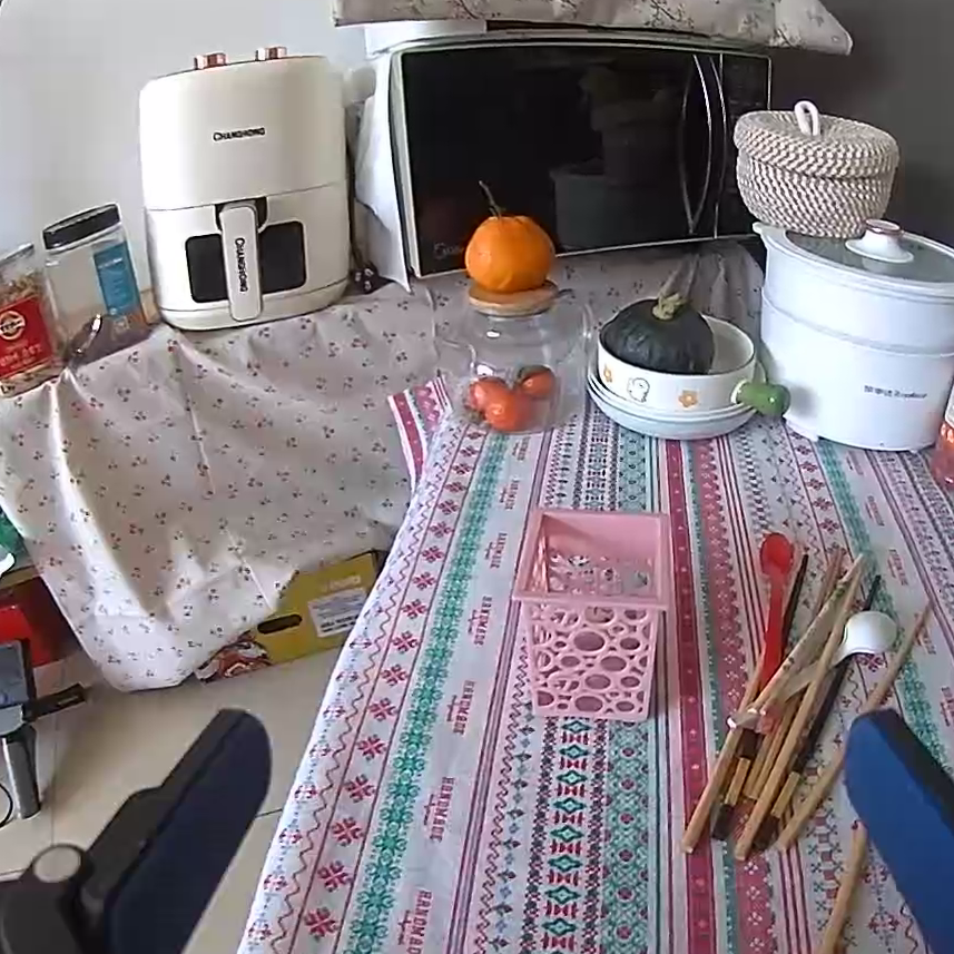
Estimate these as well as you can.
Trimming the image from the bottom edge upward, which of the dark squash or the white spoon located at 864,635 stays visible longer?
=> the dark squash
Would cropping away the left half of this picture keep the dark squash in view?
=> yes
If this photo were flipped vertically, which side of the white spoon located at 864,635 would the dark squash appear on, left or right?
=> left
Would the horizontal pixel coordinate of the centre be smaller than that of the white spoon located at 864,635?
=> yes
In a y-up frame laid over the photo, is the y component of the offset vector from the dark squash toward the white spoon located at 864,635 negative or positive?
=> negative
